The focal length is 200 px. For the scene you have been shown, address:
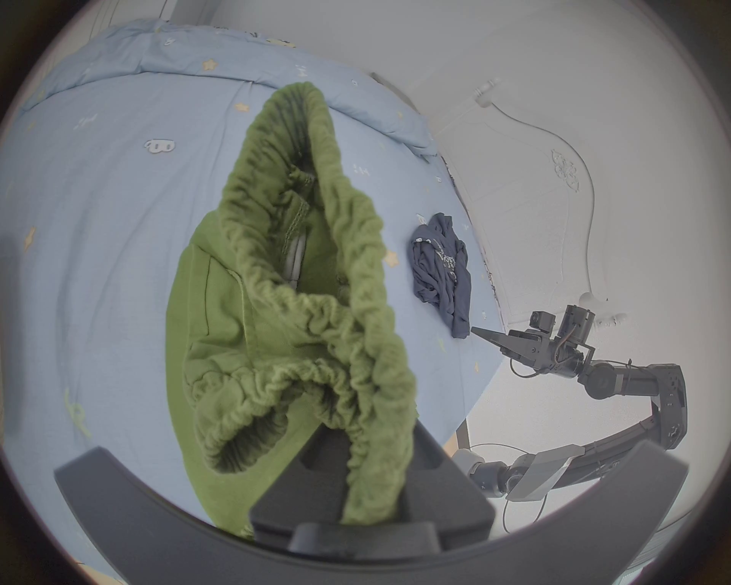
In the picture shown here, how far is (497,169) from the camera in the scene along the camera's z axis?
0.787m

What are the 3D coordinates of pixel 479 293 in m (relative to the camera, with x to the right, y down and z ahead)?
(0.435, 0.000, 0.693)

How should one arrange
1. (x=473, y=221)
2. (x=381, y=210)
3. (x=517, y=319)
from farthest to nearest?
1. (x=473, y=221)
2. (x=517, y=319)
3. (x=381, y=210)

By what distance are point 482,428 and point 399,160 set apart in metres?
1.525

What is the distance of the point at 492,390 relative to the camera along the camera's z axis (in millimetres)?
963

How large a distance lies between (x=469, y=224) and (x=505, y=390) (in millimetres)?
934

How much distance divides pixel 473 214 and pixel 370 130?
687 millimetres

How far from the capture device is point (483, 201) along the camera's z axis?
87.4 cm

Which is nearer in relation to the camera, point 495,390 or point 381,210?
point 381,210

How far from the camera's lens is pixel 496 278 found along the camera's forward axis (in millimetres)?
877

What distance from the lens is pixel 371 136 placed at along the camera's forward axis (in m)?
0.524

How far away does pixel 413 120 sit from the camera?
61.4 centimetres

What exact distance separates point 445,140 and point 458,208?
0.538 metres

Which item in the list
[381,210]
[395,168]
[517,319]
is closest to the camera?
[381,210]

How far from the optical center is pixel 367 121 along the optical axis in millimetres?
513

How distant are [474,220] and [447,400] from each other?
2.966 ft

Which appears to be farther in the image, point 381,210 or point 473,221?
point 473,221

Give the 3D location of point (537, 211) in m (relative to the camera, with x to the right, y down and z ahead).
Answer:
(0.785, -0.372, 0.686)

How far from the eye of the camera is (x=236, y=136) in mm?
239

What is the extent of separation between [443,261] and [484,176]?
778mm

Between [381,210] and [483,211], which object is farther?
[483,211]

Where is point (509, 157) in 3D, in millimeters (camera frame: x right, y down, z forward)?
(718, -678, 724)

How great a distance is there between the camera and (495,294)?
2.780ft
